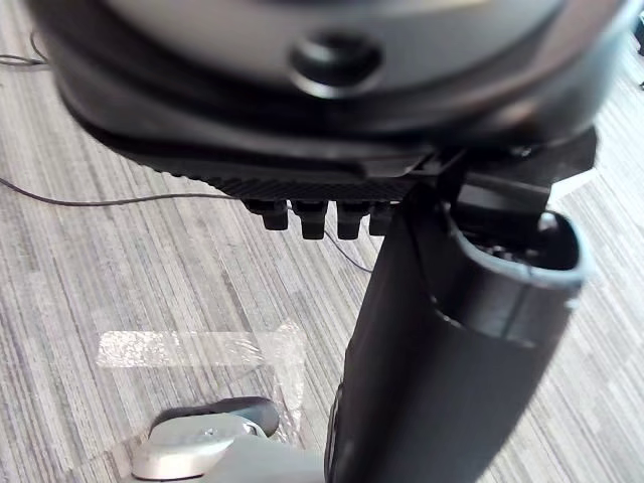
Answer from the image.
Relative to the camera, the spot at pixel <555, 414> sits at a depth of 78.4 cm.
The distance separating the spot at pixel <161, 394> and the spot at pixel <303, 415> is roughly 26.7 cm.
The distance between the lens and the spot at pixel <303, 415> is 60.5 cm.
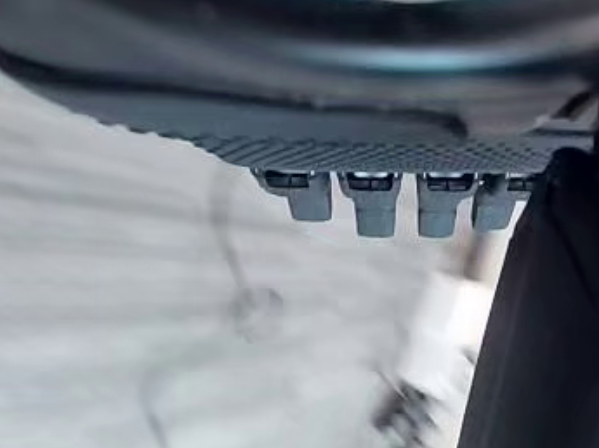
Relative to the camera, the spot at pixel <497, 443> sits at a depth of 5.1 cm.
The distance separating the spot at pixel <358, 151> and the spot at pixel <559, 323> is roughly 3.4 cm.
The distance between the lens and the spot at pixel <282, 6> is 4.2 cm.
